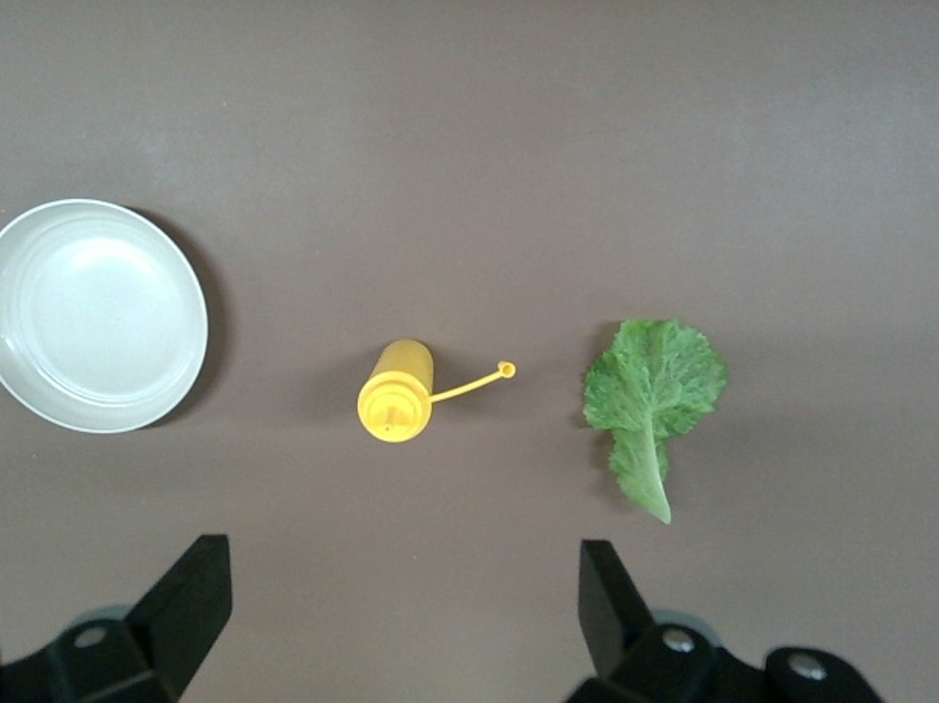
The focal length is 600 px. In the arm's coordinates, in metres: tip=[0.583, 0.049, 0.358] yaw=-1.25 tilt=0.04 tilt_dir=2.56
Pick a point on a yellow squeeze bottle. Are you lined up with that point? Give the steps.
Yellow squeeze bottle: at (395, 398)
Where the gripper would land: (444, 347)
Error right in the image ≈ -0.027 m
Error up in the image ≈ -0.008 m
Image right, in the arm's axes = (cos(yaw), sin(yaw)) = (cos(-1.25), sin(-1.25)) = (0.315, -0.949)
Image up, in the arm's axes = (-sin(yaw), cos(yaw)) = (0.949, 0.315)
Move = error right × image right + error up × image up = -0.027 × (0.315, -0.949) + (-0.008) × (0.949, 0.315) = (-0.016, 0.023) m
Goal = tip + move = (0.583, 0.049) + (-0.016, 0.023) = (0.567, 0.072) m
Distance to move = √((-0.016)² + 0.023²) = 0.028 m
Lined up (within 0.02 m)? 0.028 ≥ 0.02, so no
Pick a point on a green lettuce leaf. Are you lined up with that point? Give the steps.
Green lettuce leaf: at (659, 378)
Where the gripper would land: (444, 347)
Error right in the image ≈ 0.181 m
Error up in the image ≈ -0.025 m
Image right, in the arm's axes = (cos(yaw), sin(yaw)) = (cos(-1.25), sin(-1.25)) = (0.315, -0.949)
Image up, in the arm's axes = (-sin(yaw), cos(yaw)) = (0.949, 0.315)
Move = error right × image right + error up × image up = 0.181 × (0.315, -0.949) + (-0.025) × (0.949, 0.315) = (0.033, -0.180) m
Goal = tip + move = (0.583, 0.049) + (0.033, -0.180) = (0.616, -0.131) m
Distance to move = √(0.033² + (-0.180)²) = 0.183 m
Lined up (within 0.02 m)? 0.183 ≥ 0.02, so no
